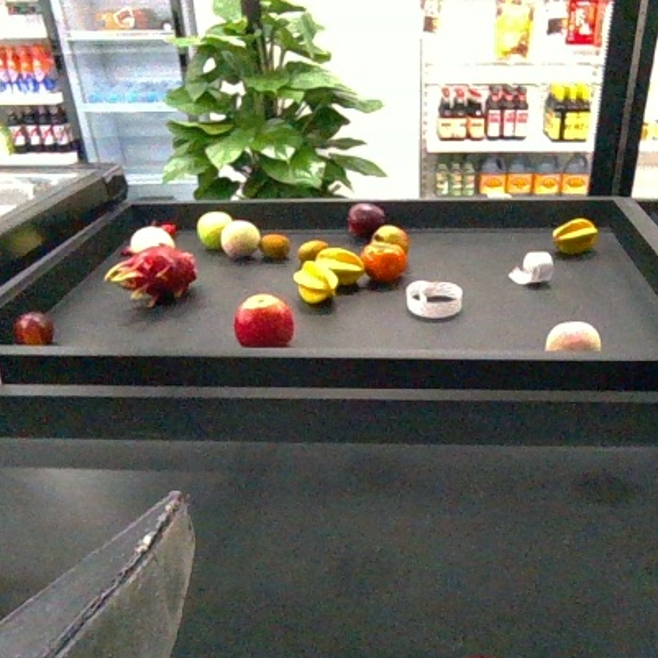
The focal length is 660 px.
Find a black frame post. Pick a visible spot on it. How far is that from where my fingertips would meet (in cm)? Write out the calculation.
Where the fingertips would meet: pixel (444, 508), depth ~ 10.0 cm
Black frame post: pixel (639, 33), depth ~ 161.4 cm
Forward = object depth - fingertip depth = 161.4 - 10.0 = 151.4 cm
Right of the fingertips ~ 60.5 cm
Down from the fingertips ~ -84.1 cm
Total distance = sqrt(forward**2 + right**2 + down**2) = sqrt(151.4**2 + 60.5**2 + (-84.1)**2) = 183.5 cm
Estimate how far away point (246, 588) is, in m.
0.644
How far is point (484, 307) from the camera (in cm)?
114.7
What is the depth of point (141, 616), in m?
0.085
